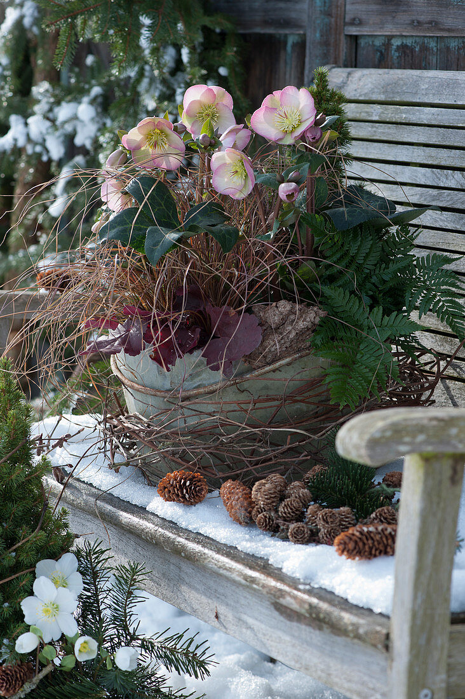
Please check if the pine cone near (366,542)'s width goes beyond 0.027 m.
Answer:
yes
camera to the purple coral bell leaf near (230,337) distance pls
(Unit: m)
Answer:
approximately 1.25 m
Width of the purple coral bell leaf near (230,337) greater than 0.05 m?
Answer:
yes
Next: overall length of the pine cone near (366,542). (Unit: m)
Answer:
approximately 0.07 m
